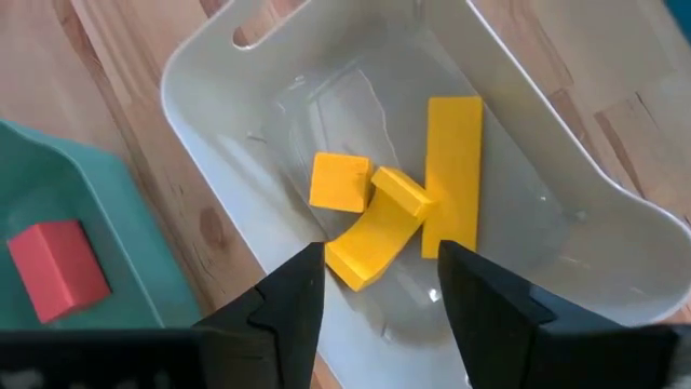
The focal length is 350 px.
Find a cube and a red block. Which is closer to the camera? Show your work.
Cube: pixel (339, 180), depth ≈ 19.2 cm
Red block: pixel (59, 269), depth ≈ 22.8 cm
Compare the depths: 19.2 < 22.8
Closer: cube
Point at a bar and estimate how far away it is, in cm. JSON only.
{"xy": [454, 172], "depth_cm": 19.1}
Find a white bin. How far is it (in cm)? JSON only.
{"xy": [216, 119], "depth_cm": 18.5}
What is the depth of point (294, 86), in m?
0.222
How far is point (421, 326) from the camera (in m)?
0.214
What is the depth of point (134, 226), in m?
0.215
